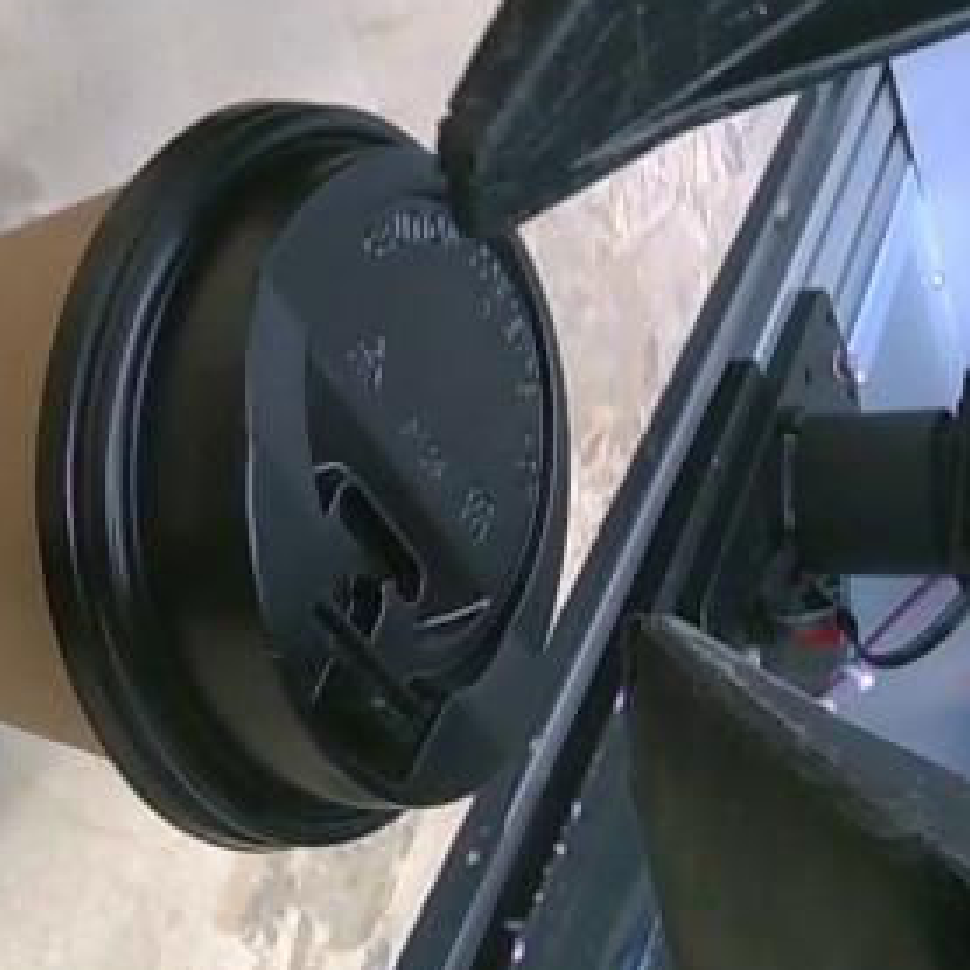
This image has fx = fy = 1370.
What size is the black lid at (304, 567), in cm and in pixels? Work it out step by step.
Actual size ≈ 8.5 cm
Edge pixels: (304, 110), (304, 842)
Size in pixels = 842 − 110 = 732 px
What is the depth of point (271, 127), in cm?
15.5
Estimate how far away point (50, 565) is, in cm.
13.8
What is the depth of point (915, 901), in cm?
8.0
